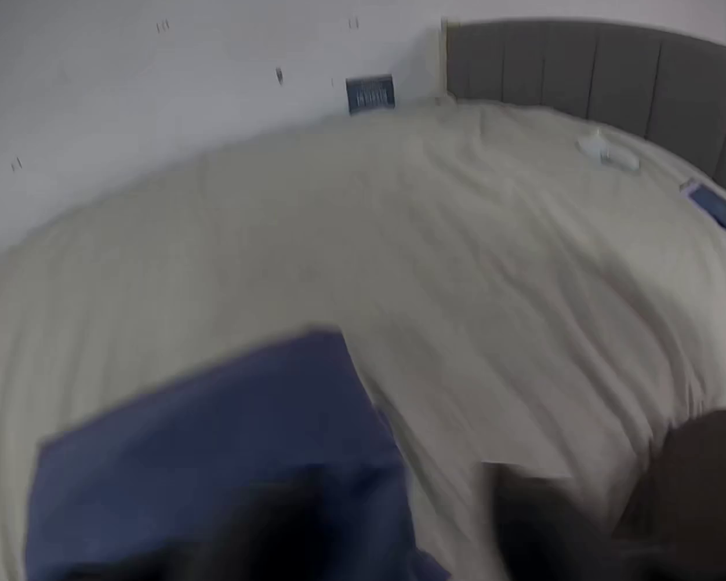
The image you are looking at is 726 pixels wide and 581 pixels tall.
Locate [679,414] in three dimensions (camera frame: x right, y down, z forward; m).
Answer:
(0.207, 0.077, 0.137)

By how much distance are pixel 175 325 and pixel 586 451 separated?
303mm

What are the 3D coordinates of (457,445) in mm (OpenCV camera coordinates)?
(48, 81, 154)

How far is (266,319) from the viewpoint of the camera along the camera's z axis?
0.240m

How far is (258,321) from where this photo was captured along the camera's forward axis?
0.782ft

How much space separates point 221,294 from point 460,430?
0.709 ft

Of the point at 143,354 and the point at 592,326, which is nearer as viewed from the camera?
the point at 592,326

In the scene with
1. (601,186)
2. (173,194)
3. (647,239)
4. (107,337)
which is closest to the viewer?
(107,337)

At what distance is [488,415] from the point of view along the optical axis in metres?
0.166

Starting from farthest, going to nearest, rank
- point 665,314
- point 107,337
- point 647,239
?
1. point 647,239
2. point 107,337
3. point 665,314

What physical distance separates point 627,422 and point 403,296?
178 millimetres

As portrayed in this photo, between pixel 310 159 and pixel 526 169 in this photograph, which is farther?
pixel 310 159

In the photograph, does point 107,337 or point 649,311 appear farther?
point 107,337

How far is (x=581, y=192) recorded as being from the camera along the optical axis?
0.370m

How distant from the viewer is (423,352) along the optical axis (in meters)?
0.204

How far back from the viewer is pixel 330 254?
0.295 m

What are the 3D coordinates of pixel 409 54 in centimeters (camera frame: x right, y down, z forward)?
(14.8, -88.8, 103.4)

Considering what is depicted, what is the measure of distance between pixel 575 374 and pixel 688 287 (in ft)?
0.666

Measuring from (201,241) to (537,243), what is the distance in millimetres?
353

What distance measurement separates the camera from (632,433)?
0.451ft

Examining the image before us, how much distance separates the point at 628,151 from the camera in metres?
0.442

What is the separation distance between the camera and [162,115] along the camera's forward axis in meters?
0.850

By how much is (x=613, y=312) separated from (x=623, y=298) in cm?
2.6
